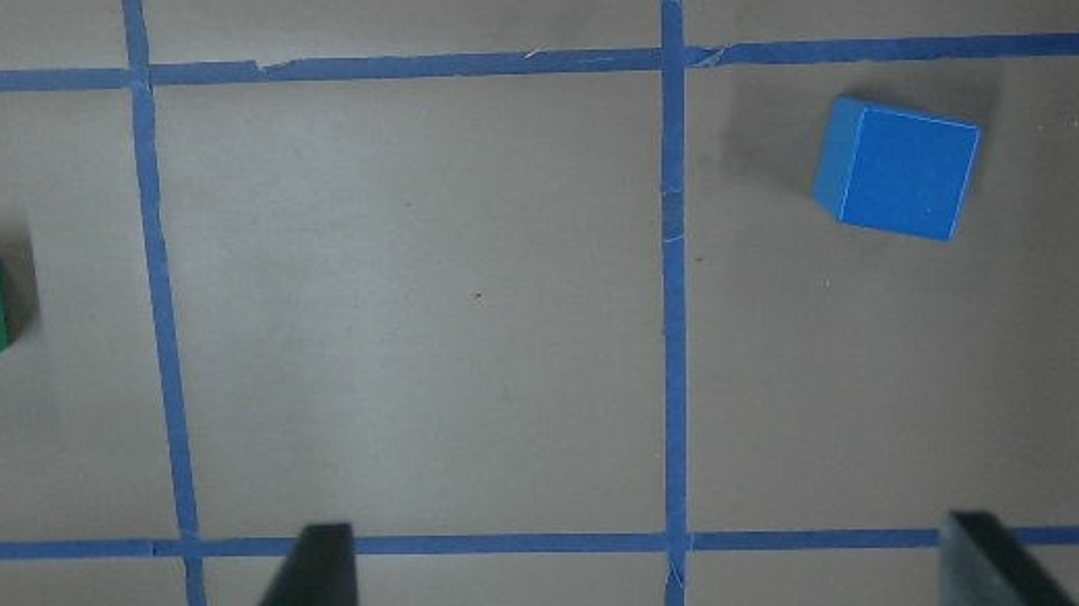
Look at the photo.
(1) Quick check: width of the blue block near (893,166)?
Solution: About 6.1 centimetres.
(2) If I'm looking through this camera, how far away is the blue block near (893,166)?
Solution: About 39.1 centimetres.
